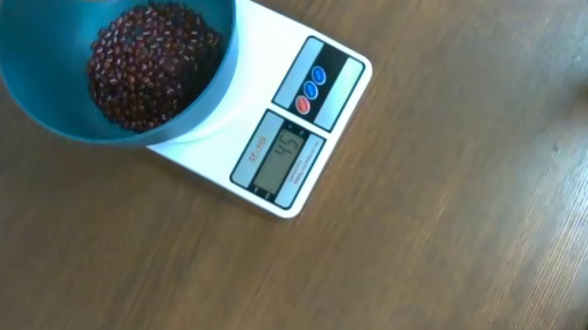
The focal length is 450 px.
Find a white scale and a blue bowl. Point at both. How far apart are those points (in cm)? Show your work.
White scale: pixel (269, 132), depth ≈ 36.7 cm
Blue bowl: pixel (50, 22), depth ≈ 33.5 cm
Offset across the image ≈ 18.0 cm
Depth offset = 36.7 - 33.5 = 3.2 cm
Distance = sqrt(offset across the image^2 + depth offset^2) = sqrt(18.0^2 + 3.2^2) = 18.3 cm
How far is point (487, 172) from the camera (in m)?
0.378
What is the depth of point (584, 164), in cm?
37.5
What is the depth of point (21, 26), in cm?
31.6
